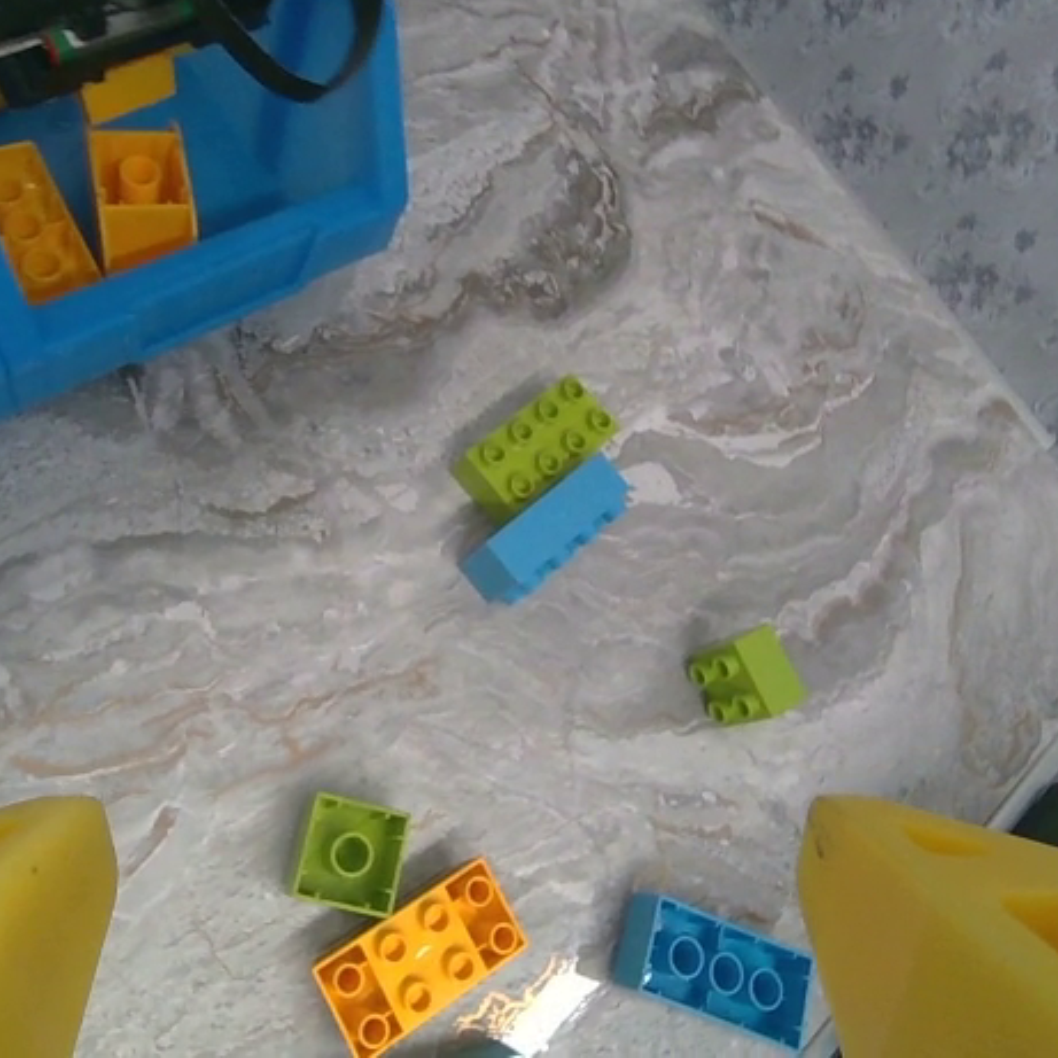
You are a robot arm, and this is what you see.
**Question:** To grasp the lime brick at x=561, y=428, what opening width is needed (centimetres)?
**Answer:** about 2.9cm

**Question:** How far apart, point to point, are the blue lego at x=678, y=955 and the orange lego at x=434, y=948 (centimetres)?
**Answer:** about 9.0cm

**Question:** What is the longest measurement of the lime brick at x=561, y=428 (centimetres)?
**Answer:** about 6.5cm

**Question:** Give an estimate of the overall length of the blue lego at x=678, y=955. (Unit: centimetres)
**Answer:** about 6.7cm

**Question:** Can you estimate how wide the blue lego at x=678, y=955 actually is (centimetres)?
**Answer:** about 3.1cm

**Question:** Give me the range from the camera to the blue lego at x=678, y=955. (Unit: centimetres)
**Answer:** about 30.8cm

